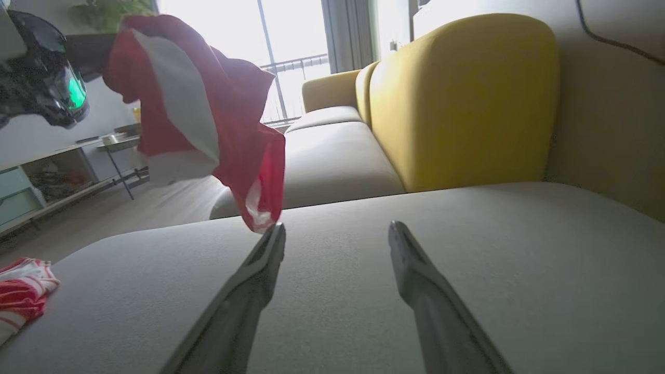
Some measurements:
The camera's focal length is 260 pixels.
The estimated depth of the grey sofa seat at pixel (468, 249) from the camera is 31.2cm.
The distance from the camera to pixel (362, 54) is 322.1cm.
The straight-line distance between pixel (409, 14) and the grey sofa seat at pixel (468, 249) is 161.8cm.
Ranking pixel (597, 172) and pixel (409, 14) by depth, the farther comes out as pixel (409, 14).
